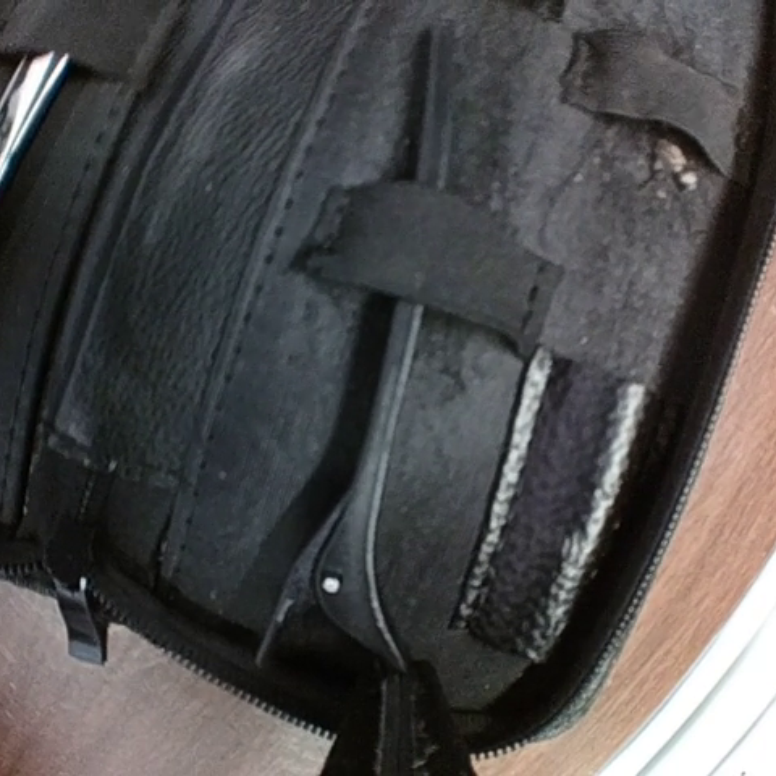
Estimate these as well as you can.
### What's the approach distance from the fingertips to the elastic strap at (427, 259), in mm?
About 19 millimetres, forward only.

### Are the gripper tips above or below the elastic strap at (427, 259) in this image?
The gripper tips appear below the elastic strap at (427, 259) in the image.

